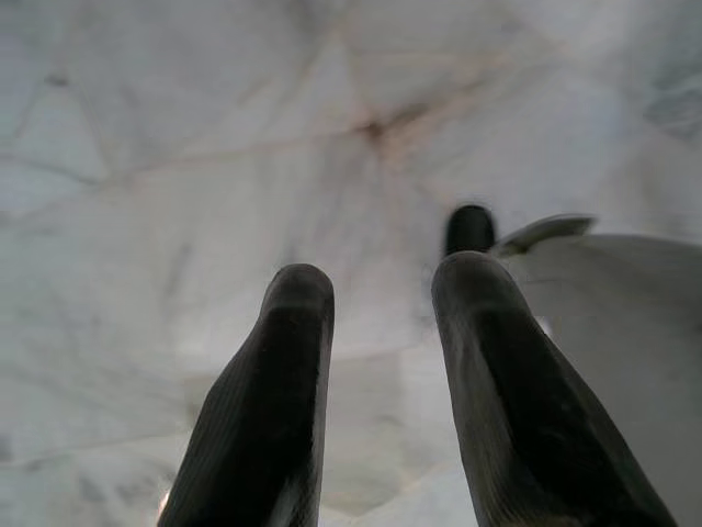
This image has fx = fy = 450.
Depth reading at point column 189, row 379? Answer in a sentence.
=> From the viewpoint of this photo, point column 189, row 379 is 67.5 cm away.
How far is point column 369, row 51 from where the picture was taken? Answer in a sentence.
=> The depth of point column 369, row 51 is 58.1 cm.
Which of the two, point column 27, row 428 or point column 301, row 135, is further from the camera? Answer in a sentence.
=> Measured from the camera, the farther of point column 27, row 428 and point column 301, row 135 is point column 27, row 428.
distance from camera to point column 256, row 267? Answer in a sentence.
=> The distance from the camera to point column 256, row 267 is 63.6 cm.
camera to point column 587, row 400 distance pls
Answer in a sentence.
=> From the lens, point column 587, row 400 is about 6.4 cm away.
